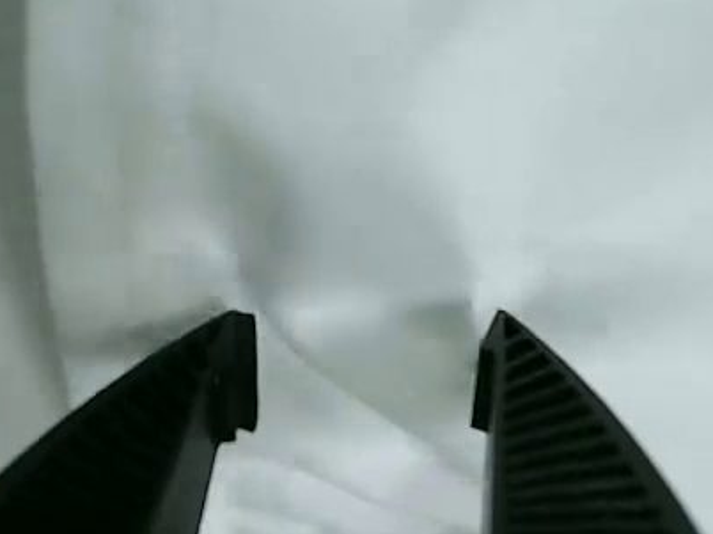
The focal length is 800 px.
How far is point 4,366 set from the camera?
148mm

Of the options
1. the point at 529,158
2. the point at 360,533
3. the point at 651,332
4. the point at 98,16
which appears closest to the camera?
the point at 98,16

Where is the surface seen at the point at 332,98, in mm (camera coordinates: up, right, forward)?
(26, -4, 125)

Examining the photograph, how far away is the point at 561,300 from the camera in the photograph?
0.497 feet

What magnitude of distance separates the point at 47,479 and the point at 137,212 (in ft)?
0.174

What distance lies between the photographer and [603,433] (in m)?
0.102

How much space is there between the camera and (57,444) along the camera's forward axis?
0.321 feet

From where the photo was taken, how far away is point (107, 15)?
11.4 cm

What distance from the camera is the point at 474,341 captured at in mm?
156

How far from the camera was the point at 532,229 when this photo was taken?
14.2 cm

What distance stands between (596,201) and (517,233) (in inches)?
0.56

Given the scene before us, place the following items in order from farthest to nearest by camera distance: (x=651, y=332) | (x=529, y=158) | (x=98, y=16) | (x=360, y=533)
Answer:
(x=360, y=533) > (x=651, y=332) > (x=529, y=158) > (x=98, y=16)

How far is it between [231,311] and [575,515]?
65 mm

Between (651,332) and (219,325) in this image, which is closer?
(219,325)

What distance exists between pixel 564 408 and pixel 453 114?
49mm

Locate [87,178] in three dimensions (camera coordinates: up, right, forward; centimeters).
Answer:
(1.4, -4.4, 12.8)

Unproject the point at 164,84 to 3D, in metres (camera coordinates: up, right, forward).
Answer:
(0.028, -0.030, 0.120)

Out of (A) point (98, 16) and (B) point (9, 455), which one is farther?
(B) point (9, 455)

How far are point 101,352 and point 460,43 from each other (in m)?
0.085

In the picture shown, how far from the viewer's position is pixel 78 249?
0.444 ft

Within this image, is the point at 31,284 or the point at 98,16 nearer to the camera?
the point at 98,16

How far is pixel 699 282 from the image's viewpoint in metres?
0.152
